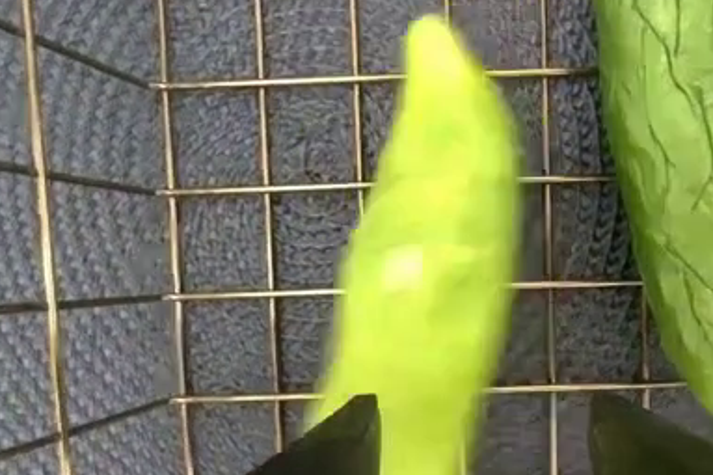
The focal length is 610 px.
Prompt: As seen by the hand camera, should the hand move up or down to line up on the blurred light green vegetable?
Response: up

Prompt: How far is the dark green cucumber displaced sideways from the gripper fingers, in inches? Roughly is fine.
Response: 2 in right

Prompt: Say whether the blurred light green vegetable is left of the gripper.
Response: yes

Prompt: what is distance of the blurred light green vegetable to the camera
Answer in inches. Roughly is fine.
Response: approximately 5 in

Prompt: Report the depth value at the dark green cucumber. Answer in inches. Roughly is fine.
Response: approximately 5 in

